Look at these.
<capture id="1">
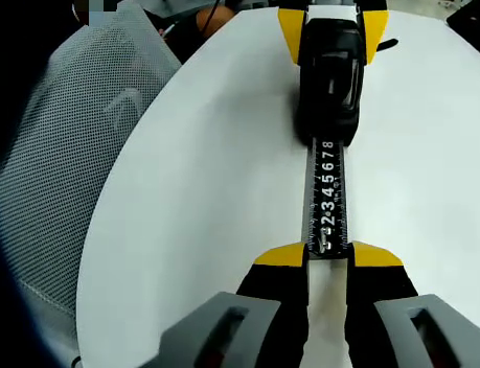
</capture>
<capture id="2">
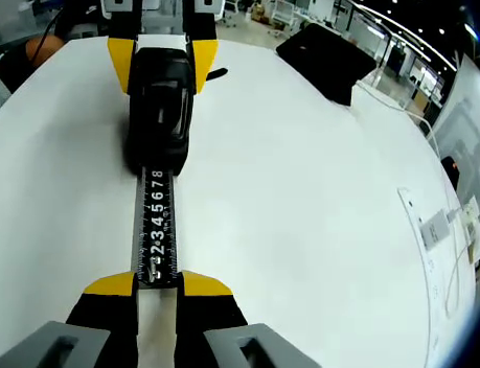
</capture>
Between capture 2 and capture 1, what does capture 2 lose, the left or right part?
left

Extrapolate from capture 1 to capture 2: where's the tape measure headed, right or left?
left

